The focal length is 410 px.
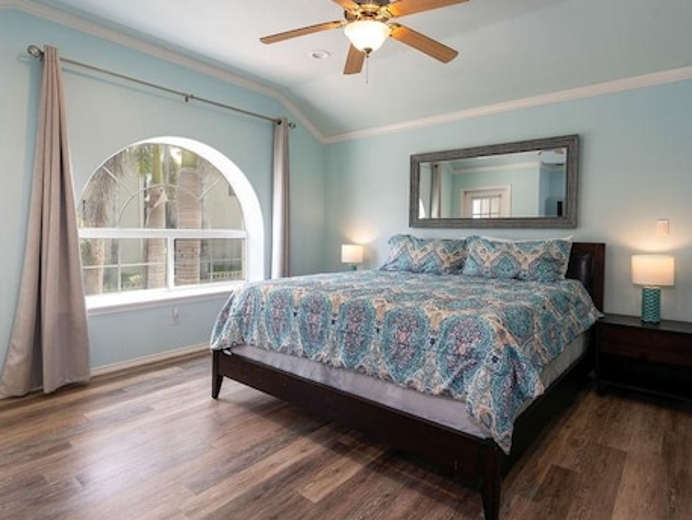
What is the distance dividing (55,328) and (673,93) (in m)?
4.99

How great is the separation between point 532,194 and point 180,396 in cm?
343

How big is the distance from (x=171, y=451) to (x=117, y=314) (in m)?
1.73

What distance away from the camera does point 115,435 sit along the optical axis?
2.55m

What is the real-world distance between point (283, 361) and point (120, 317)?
1.86 meters

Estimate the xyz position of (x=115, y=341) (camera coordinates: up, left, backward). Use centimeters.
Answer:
(-69, 195, -367)

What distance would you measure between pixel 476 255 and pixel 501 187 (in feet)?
2.79

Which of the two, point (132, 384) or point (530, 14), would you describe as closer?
point (530, 14)

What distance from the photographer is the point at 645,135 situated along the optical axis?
3080 millimetres

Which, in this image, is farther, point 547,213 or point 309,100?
point 309,100

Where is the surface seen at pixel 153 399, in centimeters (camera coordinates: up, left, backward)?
(-99, 136, -308)

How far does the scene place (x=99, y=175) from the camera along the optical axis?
380 cm

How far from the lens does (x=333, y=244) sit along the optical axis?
5.42 meters

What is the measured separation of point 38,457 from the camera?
91.9 inches

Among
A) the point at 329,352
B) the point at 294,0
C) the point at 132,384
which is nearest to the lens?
the point at 329,352

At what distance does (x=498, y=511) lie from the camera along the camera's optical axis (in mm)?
1761

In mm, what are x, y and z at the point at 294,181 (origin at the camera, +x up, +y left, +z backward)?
(989, 618, -5058)

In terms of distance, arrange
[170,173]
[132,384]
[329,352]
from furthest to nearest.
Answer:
[170,173] > [132,384] > [329,352]

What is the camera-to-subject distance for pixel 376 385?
217 centimetres

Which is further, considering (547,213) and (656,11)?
(547,213)

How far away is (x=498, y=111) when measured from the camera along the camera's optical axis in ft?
12.7

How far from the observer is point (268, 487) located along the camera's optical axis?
2042mm

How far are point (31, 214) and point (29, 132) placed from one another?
1.98ft
